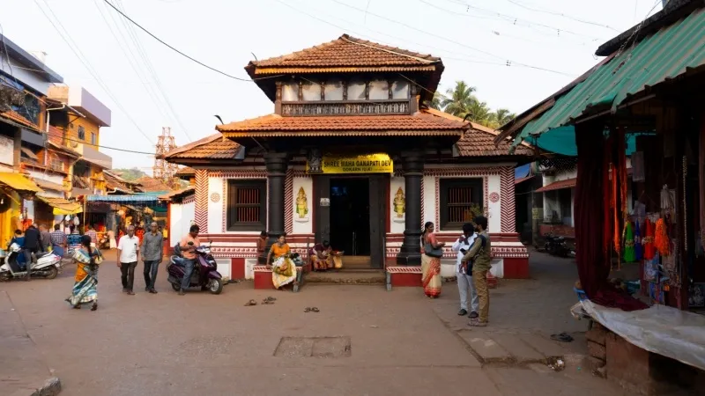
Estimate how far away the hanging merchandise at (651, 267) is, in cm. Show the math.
Edge pixels: (655, 255), (653, 280)
Physical span ≈ 33.5 cm
Span in the image = √((655 − 653)² + (280 − 255)²) = 25 px
Focal length ≈ 460 px
Distance = focal length × physical span ÷ span in the image = 460 × 33.5 ÷ 25 = 616.4 cm
